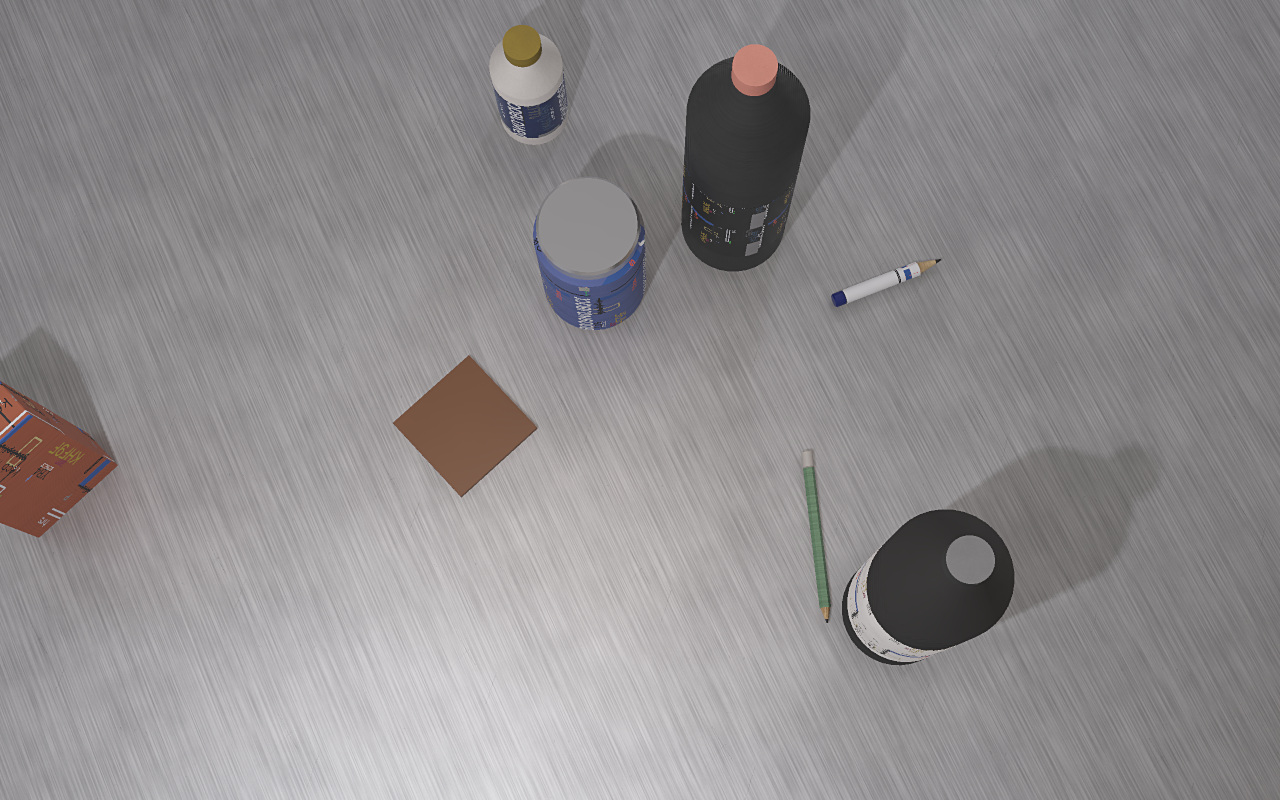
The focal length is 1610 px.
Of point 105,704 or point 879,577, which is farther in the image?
point 105,704

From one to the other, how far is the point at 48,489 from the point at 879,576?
25.49 inches

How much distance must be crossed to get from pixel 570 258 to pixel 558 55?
19.4cm

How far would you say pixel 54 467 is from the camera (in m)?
1.235

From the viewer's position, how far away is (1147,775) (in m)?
1.264

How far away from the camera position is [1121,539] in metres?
1.306

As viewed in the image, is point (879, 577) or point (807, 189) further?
point (807, 189)

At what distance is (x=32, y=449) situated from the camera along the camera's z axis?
118.3 centimetres

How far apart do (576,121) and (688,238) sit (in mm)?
149

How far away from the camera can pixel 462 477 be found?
4.318 ft

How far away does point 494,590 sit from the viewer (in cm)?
130.1

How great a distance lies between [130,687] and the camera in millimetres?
1286

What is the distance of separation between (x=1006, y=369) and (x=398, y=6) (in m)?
0.612

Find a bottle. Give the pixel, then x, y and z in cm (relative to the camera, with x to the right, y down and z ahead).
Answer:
(929, 588), at (18.4, 12.0, 102.7)

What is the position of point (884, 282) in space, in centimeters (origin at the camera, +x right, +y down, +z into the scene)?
(20.4, -9.8, 134.4)

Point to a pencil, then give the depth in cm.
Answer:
(816,533), 130.0 cm

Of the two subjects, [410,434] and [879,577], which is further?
[410,434]

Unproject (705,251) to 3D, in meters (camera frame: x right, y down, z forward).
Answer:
(0.054, -0.122, 1.332)

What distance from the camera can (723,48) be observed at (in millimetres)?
1406
